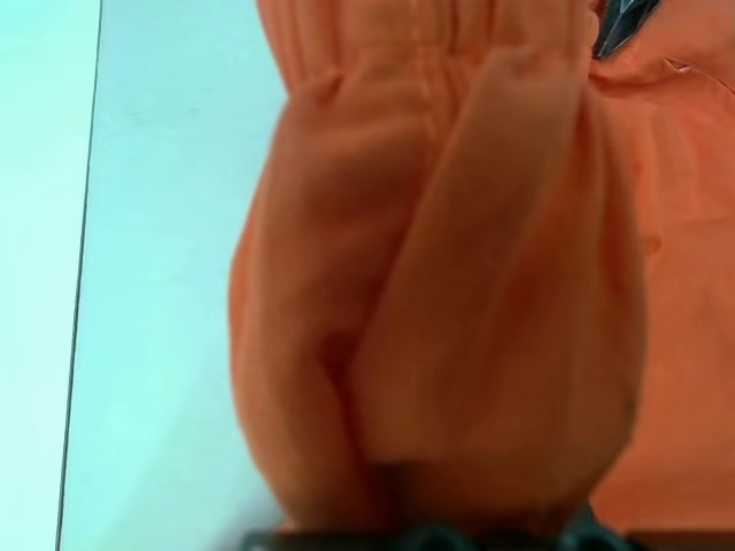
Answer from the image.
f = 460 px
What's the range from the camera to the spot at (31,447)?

approx. 25.4 cm

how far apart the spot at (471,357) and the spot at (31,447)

approx. 27.6 cm

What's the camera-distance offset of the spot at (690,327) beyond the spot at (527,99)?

approx. 6.7 cm

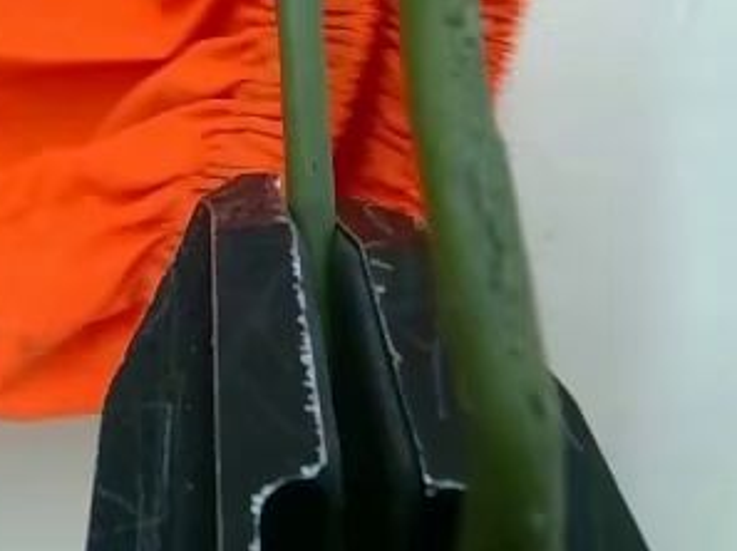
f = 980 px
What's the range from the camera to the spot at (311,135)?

approx. 8.1 cm

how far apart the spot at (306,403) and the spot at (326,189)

approx. 2.2 cm

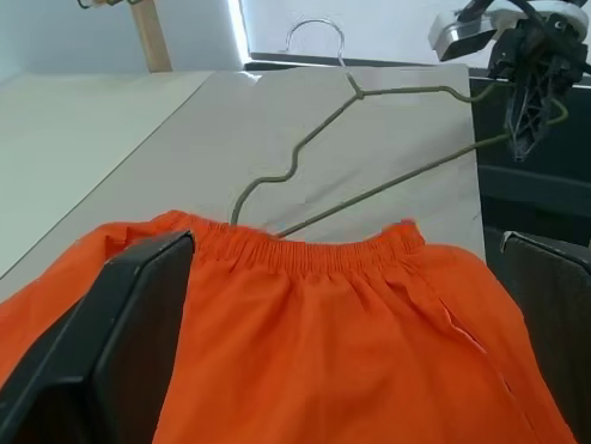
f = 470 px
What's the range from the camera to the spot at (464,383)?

approx. 25.8 cm

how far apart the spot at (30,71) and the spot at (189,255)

approx. 93.3 cm

